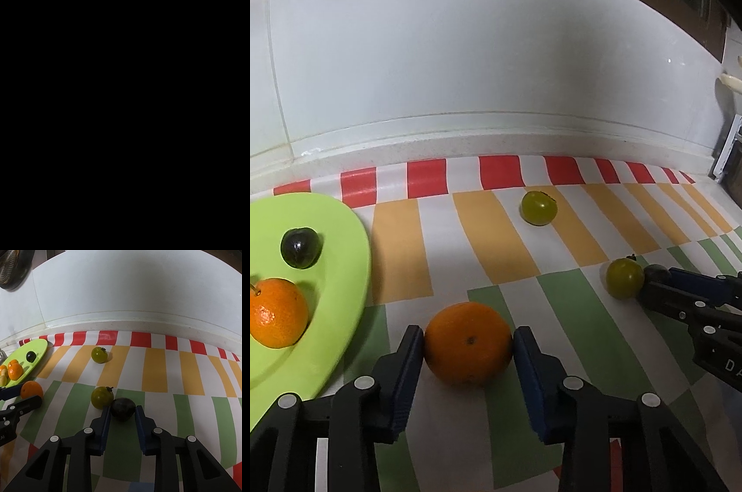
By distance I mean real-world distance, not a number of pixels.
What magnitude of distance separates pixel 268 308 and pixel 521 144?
0.856ft

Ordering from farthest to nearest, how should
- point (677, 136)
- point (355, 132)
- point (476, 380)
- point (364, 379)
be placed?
point (677, 136), point (355, 132), point (476, 380), point (364, 379)

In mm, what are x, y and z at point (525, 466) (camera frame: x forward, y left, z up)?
(91, -17, -99)

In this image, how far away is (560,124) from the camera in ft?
0.92

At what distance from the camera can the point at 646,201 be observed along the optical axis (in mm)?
281

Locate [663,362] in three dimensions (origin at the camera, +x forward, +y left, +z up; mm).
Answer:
(136, -111, -71)

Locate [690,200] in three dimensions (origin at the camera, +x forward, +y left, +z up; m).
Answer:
(0.312, -0.285, 0.071)

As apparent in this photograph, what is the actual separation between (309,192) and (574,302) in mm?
240

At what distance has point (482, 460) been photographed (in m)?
0.09

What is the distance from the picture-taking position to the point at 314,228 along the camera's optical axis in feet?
0.56

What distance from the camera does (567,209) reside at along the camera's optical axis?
24.1 centimetres

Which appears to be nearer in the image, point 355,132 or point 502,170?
point 355,132

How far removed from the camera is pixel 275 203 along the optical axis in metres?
0.18

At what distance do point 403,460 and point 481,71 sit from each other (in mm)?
292

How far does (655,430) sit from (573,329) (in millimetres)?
99

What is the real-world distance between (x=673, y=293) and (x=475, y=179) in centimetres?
19.5

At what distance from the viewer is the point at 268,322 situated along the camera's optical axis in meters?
0.09

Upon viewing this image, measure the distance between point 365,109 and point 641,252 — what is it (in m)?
0.28

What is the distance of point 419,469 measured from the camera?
0.276 ft

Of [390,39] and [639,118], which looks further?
[639,118]

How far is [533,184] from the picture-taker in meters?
0.27

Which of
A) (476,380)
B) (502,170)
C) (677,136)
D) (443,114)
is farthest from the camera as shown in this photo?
(677,136)

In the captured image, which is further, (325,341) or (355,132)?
(355,132)
